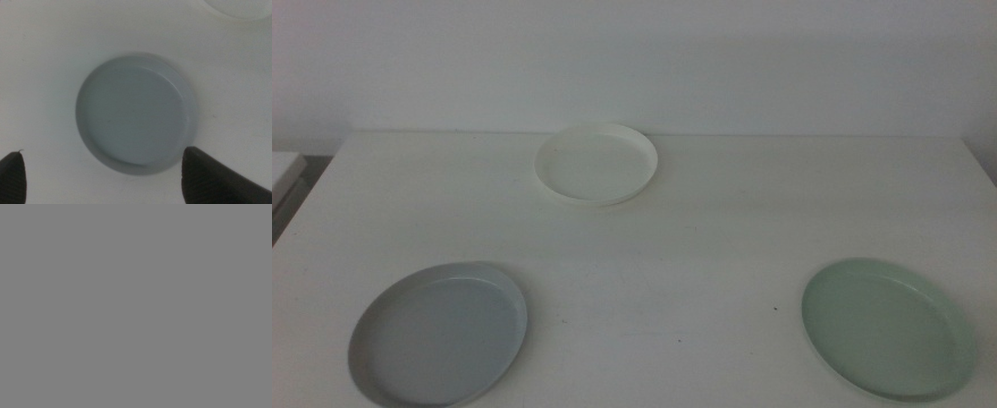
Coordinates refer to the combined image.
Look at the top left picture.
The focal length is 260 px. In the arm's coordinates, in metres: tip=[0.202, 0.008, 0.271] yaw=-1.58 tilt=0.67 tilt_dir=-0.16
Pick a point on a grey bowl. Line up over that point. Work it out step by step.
Grey bowl: pixel (136, 113)
Spot straight below the gripper: (82, 173)
Error right in the picture ~ 0.085 m
Error up in the picture ~ 0.084 m
Picture right, in the arm's axes = (cos(yaw), sin(yaw)) = (cos(-1.58), sin(-1.58)) = (-0.009, -1.000)
Picture up, in the arm's axes = (-sin(yaw), cos(yaw)) = (1.000, -0.009)
Move = error right * picture right + error up * picture up = 0.085 * (-0.009, -1.000) + 0.084 * (1.000, -0.009) = (0.083, -0.086) m
Goal = tip + move = (0.202, 0.008) + (0.083, -0.086) = (0.285, -0.078) m
Length of the move = sqrt(0.083**2 + (-0.086)**2) = 0.120 m
Lined up to begin with (within 0.02 m)? 0.120 >= 0.02, so no
